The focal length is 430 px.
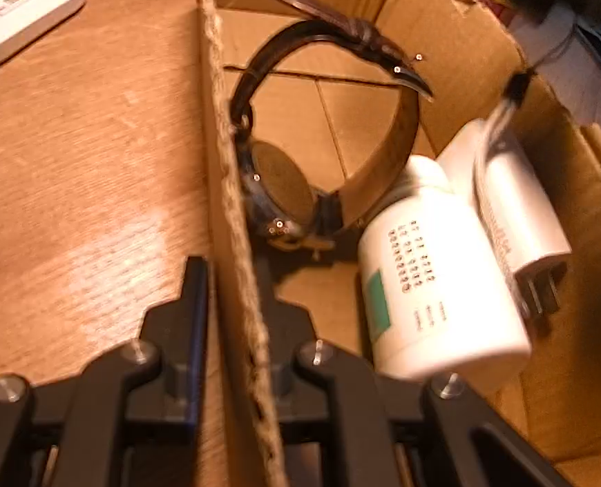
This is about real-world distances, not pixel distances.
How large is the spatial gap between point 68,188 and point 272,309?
0.087m

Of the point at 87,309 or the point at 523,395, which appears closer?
the point at 87,309

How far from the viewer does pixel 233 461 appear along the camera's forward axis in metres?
0.110

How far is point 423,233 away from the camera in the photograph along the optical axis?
0.116m

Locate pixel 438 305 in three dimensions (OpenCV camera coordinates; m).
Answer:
(0.035, 0.017, 0.104)

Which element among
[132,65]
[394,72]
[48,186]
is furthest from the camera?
[132,65]

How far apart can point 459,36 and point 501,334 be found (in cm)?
14.5

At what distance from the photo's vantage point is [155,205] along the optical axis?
0.460 ft

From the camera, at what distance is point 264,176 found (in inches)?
4.98

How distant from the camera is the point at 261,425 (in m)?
0.071

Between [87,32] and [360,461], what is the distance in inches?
8.20

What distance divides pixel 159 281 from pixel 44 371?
46 mm

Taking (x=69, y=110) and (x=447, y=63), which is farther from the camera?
(x=447, y=63)

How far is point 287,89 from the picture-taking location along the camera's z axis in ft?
0.619

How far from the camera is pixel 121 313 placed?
0.119 meters

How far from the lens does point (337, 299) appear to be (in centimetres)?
14.4

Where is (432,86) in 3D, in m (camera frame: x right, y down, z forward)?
(0.070, -0.076, 0.198)
